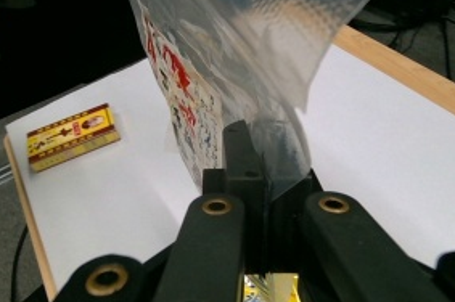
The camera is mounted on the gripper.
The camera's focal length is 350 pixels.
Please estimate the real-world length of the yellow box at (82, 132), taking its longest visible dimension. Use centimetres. 12.1 cm
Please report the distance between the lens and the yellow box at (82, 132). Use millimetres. 477 mm
